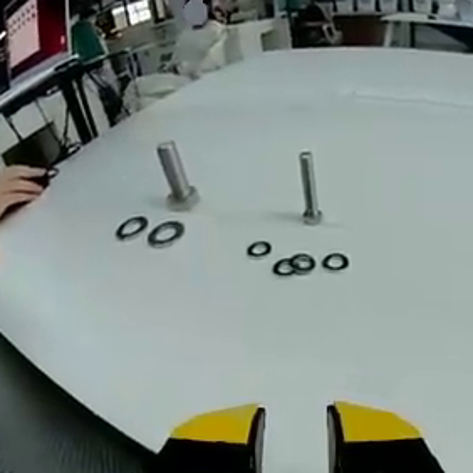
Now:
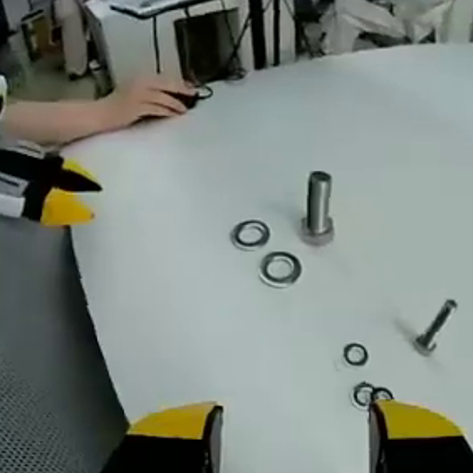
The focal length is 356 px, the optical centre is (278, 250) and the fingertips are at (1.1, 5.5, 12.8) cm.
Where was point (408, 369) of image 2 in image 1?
[308, 237]
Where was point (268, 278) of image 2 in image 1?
[158, 243]
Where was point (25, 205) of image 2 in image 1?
out of view
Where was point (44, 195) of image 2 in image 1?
out of view
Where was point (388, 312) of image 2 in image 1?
[270, 214]
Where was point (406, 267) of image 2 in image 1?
[268, 186]
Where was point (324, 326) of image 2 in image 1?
[222, 248]
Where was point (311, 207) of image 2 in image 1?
[170, 176]
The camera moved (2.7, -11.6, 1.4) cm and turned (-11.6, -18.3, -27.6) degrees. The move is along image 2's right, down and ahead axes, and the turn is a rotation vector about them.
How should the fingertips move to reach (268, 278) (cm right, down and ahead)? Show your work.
In image 1: (158, 243)
Lens distortion: small
Corrected for the turn = (158, 243) rotated by (11.6, 18.3, 27.6) degrees = (304, 146)
Parallax in y = 146 - 278 = -132 px
Pixels from centre = 146 - 250 = -104 px
Depth = (focal length * move down - pixels from centre * move ahead) / parallax = (356 * (-11.6) - (-104) * 1.4) / (-132) = (-4129.6 - (-145.6)) / (-132) = -3984 / (-132) = 30.2 cm
Right of the camera = (x - centre x) * depth / focal length = (268 - 278) * 30.2 / 356 = -0.8 cm
Down from the camera = (y - centre y) * depth / focal length = (278 - 250) * 30.2 / 356 = 2.4 cm
From the fingertips = (right, down, depth) - fingertips = (-0.8, 2.4, 30.2) - (1.1, 5.5, 12.8) = (-1.9, -3.1, 17.4) cm
Between the fingers? no
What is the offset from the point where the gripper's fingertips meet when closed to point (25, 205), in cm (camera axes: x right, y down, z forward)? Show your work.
In image 1: out of view, so can't triangulate
Depth by eye ≈ 23.7 cm
Right of the camera ≈ -20.9 cm
Down from the camera ≈ -3.7 cm
From the fingertips = (right, down, depth) - fingertips = (-20.9, -3.7, 23.7) - (1.1, 5.5, 12.8) = (-22.0, -9.2, 10.9) cm
Between the fingers? no
